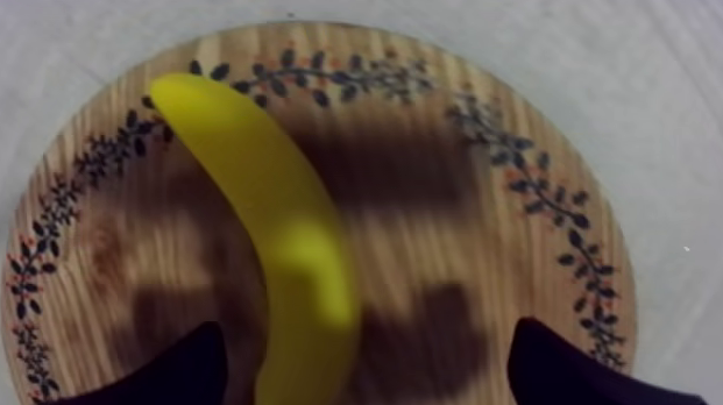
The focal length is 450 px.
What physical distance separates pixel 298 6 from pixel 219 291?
0.128 metres

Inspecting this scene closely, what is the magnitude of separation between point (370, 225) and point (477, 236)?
4.4 cm

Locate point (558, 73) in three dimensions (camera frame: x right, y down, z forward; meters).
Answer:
(0.094, -0.062, 0.195)

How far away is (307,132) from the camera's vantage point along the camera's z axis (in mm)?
175

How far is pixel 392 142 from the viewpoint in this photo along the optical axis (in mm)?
177

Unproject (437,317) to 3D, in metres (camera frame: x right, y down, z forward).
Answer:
(0.032, 0.049, 0.186)

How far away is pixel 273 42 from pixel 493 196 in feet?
0.356

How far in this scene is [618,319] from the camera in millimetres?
185

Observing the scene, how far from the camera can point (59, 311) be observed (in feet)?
0.573

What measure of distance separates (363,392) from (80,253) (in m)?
0.144

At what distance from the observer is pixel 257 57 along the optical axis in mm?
169

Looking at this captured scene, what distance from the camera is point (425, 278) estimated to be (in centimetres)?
18.3

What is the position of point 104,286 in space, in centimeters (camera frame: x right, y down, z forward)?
(-11.5, 3.8, 17.6)

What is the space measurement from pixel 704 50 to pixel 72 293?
0.364m

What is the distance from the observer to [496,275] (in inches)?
7.16

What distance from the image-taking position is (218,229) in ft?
0.586

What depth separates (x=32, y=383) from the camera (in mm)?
178

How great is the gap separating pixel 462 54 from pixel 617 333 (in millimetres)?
151
